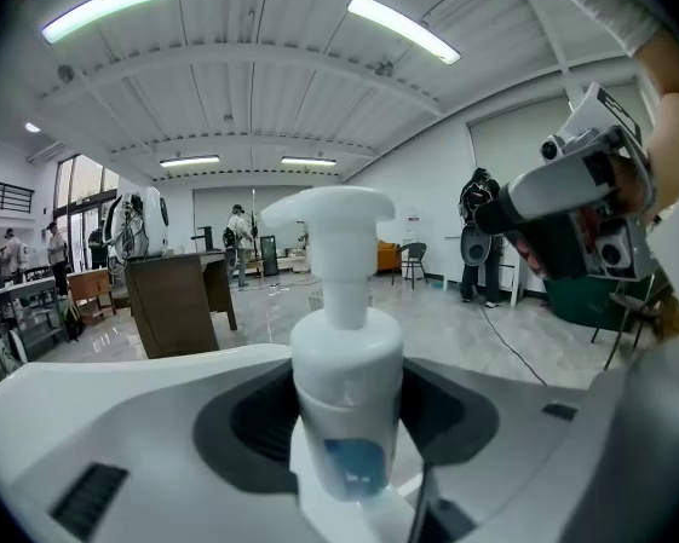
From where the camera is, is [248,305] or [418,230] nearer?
[248,305]

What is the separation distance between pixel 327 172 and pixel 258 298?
12.780 feet

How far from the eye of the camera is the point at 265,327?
5.394 feet

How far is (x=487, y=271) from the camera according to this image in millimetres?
1599

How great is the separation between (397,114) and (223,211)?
14.111 feet

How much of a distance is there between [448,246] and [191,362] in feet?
8.80

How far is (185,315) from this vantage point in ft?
2.66

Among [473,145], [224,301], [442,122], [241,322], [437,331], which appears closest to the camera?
[437,331]

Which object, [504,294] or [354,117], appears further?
[354,117]

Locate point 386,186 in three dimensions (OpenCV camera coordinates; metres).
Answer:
(1.038, -1.884, 3.755)

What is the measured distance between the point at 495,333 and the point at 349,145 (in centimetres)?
413.0

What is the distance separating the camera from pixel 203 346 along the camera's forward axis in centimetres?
86.6

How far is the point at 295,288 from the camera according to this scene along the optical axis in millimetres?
3122

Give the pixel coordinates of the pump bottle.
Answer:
(346, 375)

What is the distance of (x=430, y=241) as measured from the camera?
3.02 metres

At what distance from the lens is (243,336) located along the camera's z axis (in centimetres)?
145.6

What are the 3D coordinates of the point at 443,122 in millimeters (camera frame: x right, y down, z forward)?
(1726, -2507, 2286)

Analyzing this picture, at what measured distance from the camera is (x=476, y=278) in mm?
1774
